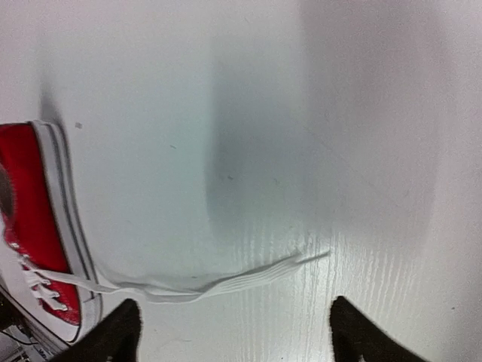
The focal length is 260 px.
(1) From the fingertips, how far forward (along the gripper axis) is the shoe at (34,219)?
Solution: 8.0 centimeters
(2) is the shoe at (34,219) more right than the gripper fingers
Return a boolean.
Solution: False
